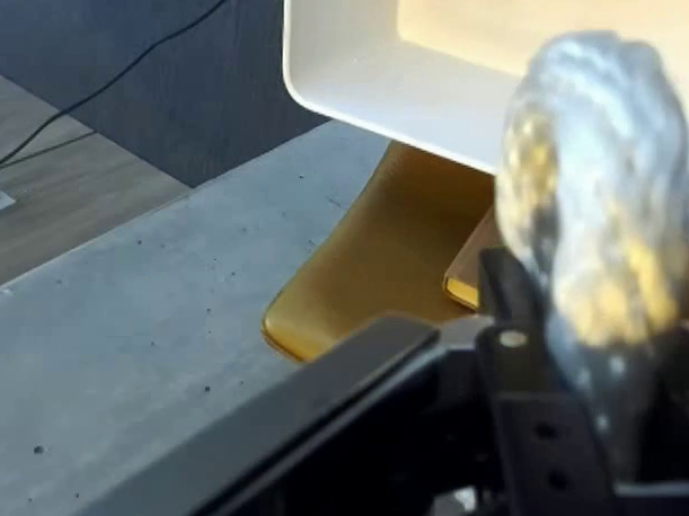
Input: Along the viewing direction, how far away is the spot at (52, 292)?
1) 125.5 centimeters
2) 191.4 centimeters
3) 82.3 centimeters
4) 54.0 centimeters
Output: 3
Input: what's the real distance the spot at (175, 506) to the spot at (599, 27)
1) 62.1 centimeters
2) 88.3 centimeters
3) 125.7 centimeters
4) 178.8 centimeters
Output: 1
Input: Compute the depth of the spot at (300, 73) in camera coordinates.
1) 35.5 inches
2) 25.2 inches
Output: 2
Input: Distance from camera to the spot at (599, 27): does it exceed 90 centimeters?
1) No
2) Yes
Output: 1
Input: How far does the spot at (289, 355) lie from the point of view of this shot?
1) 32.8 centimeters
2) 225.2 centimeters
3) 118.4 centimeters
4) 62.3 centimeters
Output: 4
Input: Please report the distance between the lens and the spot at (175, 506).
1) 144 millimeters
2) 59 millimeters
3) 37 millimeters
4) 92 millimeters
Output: 4
